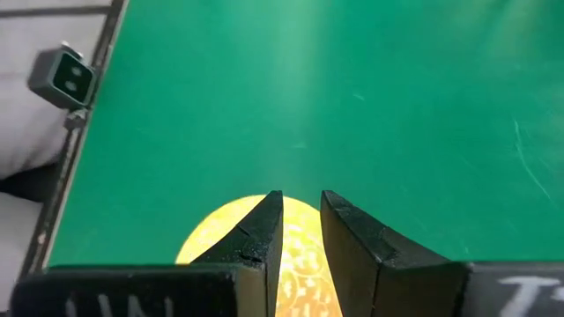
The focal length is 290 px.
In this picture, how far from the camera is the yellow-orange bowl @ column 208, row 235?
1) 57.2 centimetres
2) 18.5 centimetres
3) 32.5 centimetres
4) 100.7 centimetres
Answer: 2
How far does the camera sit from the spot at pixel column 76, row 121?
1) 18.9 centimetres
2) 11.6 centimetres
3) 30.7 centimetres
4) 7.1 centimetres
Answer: 3
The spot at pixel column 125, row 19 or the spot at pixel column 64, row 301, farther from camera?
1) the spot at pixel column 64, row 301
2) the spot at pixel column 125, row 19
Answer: 2
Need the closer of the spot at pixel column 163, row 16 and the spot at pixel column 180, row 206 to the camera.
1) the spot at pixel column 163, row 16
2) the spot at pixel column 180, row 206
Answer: 2
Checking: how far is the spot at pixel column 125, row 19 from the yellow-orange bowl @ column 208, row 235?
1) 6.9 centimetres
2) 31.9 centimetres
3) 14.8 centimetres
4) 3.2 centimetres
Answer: 2
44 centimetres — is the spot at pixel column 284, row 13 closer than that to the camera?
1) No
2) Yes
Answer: 2
